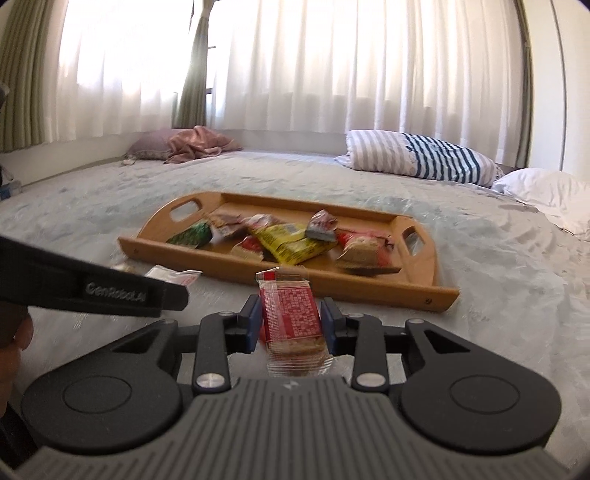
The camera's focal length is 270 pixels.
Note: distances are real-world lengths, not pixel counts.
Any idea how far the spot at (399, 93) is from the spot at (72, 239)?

Best guess: 177.5 centimetres.

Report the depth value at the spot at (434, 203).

It's roughly 72.5 centimetres from the lens.

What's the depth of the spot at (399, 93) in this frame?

The spot at (399, 93) sits about 147.2 centimetres away.

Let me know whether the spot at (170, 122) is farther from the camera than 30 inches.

Yes.

